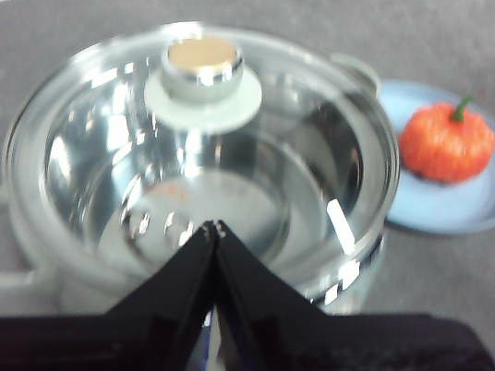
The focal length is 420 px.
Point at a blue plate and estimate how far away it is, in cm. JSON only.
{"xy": [466, 207], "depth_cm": 39.0}
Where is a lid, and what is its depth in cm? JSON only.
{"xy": [175, 126], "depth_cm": 23.5}
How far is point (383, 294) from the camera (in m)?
0.340
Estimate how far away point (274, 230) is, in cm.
34.4
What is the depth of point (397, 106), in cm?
48.4
